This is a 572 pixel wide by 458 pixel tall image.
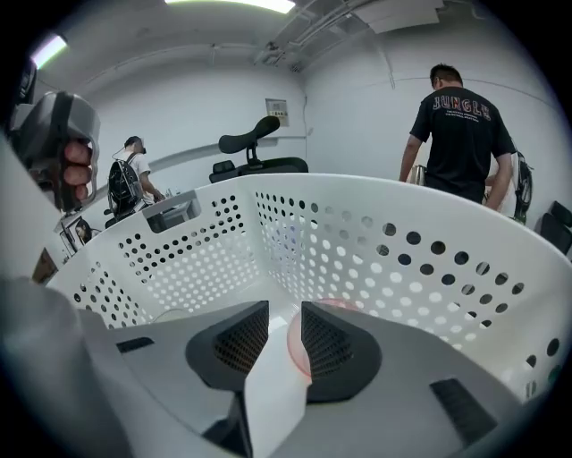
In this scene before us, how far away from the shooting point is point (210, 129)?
5.526 feet

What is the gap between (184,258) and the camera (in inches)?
7.51

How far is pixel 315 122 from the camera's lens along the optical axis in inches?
86.85

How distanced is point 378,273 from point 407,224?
0.142 ft

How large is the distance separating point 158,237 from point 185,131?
8.126ft

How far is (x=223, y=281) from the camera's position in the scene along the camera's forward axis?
0.243 meters

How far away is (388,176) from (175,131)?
330.6cm

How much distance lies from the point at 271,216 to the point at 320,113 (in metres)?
3.061

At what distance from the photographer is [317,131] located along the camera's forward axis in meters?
2.288

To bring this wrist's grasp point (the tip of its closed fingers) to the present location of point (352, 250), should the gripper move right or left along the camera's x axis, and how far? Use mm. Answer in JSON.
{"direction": "right", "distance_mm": 62}

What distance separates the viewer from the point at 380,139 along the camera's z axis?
1503 millimetres

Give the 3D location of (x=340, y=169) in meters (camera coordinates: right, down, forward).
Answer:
(1.074, -1.231, 2.266)

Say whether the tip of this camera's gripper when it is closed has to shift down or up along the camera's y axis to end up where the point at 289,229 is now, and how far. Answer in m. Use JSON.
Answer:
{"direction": "up", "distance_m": 0.060}

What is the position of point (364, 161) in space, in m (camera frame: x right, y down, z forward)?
(1.323, -1.212, 1.862)

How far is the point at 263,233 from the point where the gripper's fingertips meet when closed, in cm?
14.2

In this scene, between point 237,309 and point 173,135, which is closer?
point 237,309

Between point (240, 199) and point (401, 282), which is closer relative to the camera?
point (401, 282)

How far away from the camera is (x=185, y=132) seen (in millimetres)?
1517

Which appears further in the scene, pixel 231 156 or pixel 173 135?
pixel 231 156

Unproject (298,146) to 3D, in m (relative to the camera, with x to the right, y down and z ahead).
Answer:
(0.316, -1.909, 2.579)

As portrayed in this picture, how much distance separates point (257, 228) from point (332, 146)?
108.28 inches

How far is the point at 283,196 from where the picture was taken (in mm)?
149

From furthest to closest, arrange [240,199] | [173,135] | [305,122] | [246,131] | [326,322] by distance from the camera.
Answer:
1. [305,122]
2. [246,131]
3. [173,135]
4. [240,199]
5. [326,322]

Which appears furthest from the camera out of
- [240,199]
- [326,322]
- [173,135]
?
[173,135]

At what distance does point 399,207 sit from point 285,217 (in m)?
0.117

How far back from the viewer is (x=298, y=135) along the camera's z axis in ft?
8.038

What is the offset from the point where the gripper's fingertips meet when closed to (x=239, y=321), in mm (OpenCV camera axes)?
(-19, -2, -36)
